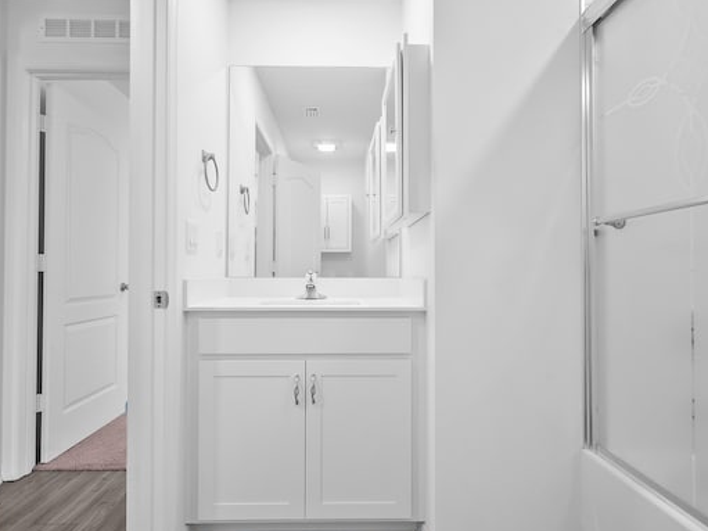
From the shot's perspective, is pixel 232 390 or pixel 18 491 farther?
pixel 18 491

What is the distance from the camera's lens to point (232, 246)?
246 cm

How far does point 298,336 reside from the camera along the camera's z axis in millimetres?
1862

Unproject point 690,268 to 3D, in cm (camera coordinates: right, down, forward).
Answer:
(78, 1, 121)

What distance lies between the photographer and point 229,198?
8.04 ft

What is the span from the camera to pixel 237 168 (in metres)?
2.49

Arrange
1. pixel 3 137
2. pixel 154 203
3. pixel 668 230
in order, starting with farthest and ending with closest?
pixel 3 137
pixel 154 203
pixel 668 230

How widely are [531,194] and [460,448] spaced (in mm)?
866

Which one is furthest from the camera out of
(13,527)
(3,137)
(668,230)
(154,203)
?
(3,137)

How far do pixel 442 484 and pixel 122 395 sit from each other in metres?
2.61

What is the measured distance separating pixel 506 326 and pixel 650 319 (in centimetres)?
43

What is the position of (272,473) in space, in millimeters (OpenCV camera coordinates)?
(-296, 751, 1840)

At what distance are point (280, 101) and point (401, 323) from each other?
1.39 m

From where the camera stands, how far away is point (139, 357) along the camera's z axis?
1.59m

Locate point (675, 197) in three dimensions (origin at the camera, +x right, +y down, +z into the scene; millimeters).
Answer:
(793, -168, 1276)

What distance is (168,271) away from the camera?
5.37 ft

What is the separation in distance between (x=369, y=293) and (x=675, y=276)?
1.47m

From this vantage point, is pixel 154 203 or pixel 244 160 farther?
pixel 244 160

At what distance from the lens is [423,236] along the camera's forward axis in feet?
6.42

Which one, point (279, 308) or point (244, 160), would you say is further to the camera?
point (244, 160)

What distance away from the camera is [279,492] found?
184cm

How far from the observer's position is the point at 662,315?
1.32m

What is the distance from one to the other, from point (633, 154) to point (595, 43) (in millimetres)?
452
